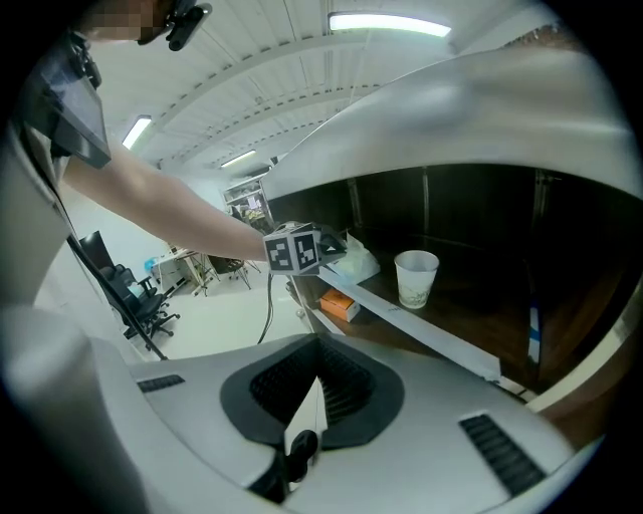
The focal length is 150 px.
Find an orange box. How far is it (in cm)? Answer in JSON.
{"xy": [334, 302], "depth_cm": 60.1}
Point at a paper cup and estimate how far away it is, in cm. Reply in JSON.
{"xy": [416, 266], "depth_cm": 24.3}
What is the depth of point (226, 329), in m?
1.479
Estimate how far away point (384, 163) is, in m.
0.126
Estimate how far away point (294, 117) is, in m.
2.538
